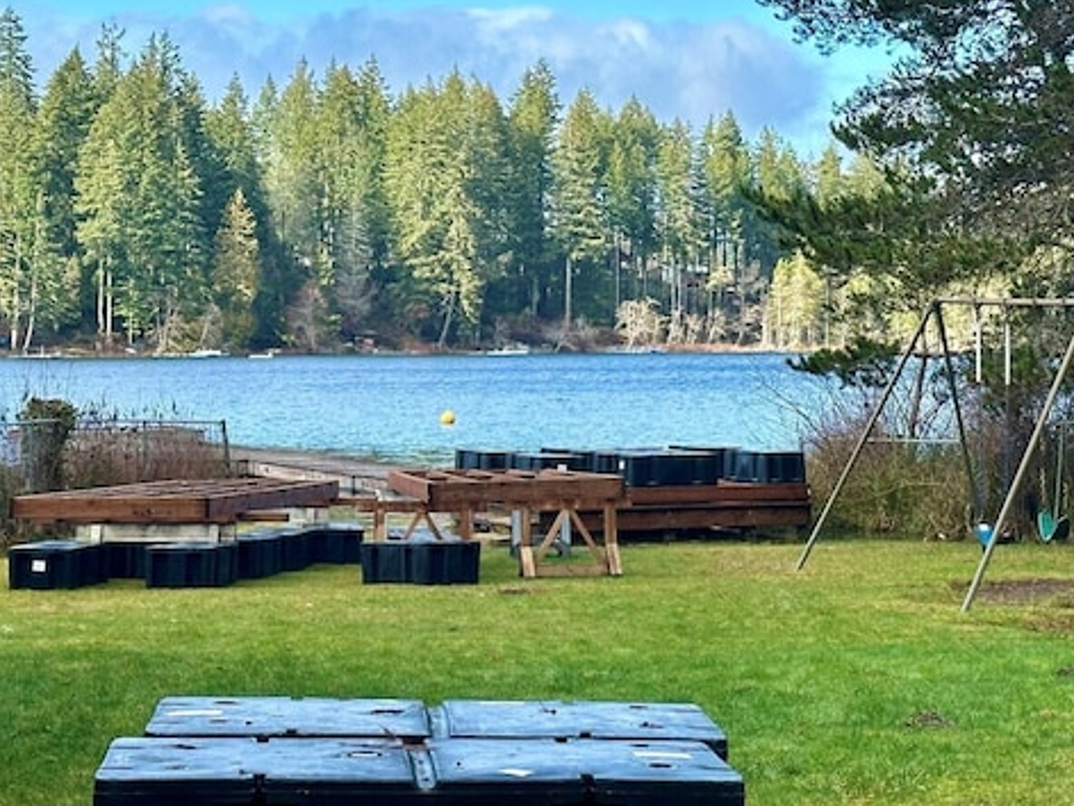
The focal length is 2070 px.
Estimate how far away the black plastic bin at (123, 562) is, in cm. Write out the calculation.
Edge pixels: (105, 556), (146, 556)
Real span ≈ 31.0 cm
Span in pixels = 146 - 105 = 41 px
Depth = focal length * real span / span in pixels = 2070 * 31.0 / 41 = 1565.1 cm
